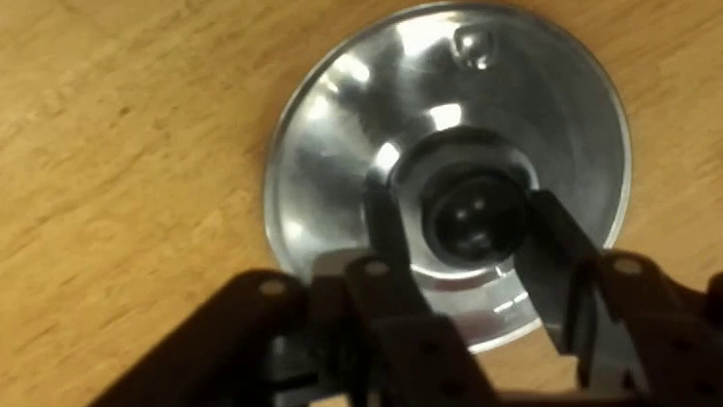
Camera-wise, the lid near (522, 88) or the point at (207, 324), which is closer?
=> point at (207, 324)
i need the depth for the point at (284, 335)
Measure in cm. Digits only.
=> 11.2
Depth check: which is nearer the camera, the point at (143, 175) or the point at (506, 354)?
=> point at (143, 175)
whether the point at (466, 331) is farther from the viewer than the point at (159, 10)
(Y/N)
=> Y
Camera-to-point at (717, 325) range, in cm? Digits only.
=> 12.0
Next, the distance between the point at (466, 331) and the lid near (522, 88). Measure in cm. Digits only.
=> 6.6
